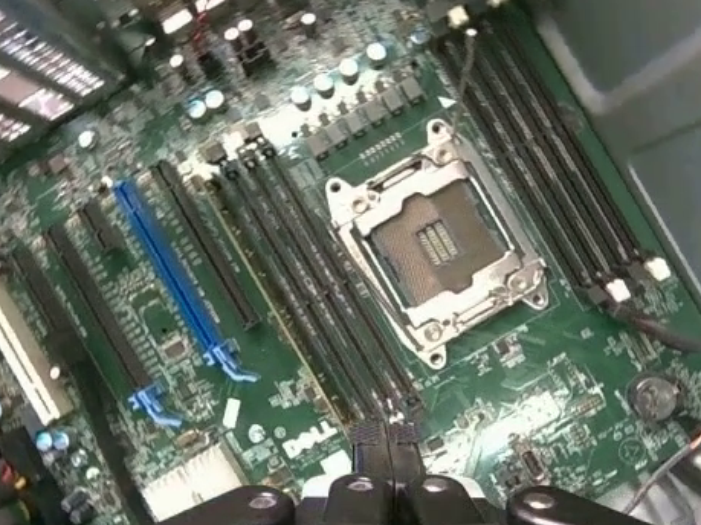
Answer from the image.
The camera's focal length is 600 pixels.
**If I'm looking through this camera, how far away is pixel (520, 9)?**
Looks like 0.288 metres.

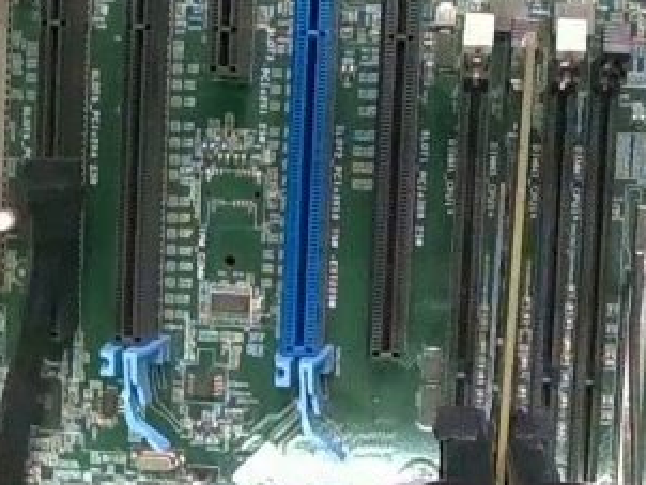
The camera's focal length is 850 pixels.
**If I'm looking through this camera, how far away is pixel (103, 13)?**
Looks like 0.212 metres.

